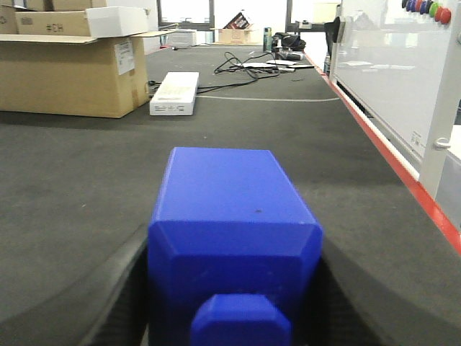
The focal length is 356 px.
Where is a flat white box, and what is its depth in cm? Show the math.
Location: (175, 93)
Edge pixels: (154, 94), (196, 94)
Span in the image = 196 - 154 = 42 px
True span ≈ 14.9 cm
Depth = focal length · true span / span in the image = 356 · 14.9 / 42 = 126.3 cm
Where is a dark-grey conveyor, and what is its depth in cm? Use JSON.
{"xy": [72, 174], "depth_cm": 76.5}
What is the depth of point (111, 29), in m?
0.984
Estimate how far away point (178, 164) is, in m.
0.134
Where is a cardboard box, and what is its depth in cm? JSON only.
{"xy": [65, 75], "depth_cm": 110.8}
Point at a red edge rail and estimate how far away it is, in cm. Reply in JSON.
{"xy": [412, 184], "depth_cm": 73.1}
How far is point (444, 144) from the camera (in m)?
0.692
